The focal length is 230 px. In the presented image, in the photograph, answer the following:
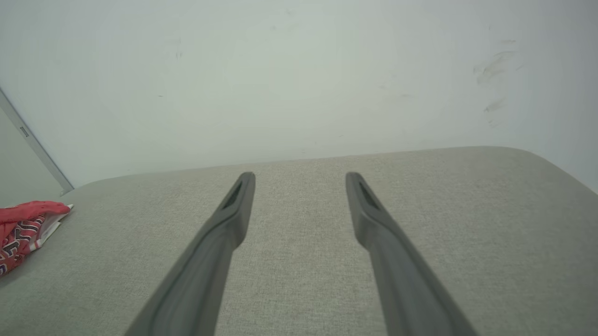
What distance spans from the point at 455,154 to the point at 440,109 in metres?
0.186

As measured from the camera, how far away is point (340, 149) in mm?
639

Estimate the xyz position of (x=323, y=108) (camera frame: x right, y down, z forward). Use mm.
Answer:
(66, -146, 586)

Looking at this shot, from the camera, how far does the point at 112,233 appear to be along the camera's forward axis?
1.195 ft

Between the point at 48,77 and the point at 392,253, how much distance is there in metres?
1.014

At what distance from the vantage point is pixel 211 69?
57.5 cm

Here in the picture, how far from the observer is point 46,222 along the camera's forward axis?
1.316 ft

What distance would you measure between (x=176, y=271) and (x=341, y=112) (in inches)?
22.38

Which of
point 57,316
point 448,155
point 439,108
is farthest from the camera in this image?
point 439,108

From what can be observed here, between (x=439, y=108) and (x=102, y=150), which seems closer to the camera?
(x=439, y=108)

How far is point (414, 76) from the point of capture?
20.47 inches

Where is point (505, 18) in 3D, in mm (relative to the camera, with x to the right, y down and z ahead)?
(424, -297, 438)

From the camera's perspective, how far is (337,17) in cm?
48.3

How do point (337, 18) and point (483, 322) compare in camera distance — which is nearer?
point (483, 322)

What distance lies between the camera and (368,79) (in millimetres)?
537

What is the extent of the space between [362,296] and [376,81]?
1.549 ft

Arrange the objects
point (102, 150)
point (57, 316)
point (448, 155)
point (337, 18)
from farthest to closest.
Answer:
1. point (102, 150)
2. point (337, 18)
3. point (448, 155)
4. point (57, 316)

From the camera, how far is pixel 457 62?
493 millimetres

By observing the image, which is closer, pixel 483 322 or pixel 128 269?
pixel 483 322

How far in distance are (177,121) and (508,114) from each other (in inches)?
34.30

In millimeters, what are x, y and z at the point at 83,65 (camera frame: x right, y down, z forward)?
(-602, -280, 615)

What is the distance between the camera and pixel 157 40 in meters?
0.556

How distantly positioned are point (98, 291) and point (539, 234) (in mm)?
527
